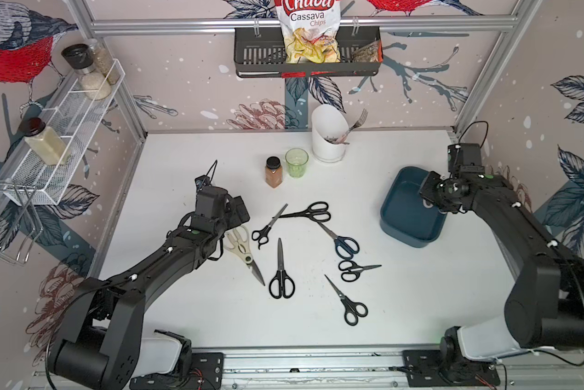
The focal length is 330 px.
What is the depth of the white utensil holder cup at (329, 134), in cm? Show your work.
Edge pixels: (329, 105), (329, 162)
Physical size ≈ 19.0 cm
Apparent size = 162 - 105 = 57 px
Distance from the camera = focal length × physical size / apparent size = 330 × 19.0 / 57 = 110.0 cm
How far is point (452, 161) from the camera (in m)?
0.725
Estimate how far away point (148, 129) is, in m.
1.275
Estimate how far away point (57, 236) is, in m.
0.840
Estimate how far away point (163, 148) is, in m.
1.212
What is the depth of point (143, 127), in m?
1.251
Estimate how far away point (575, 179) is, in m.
0.787
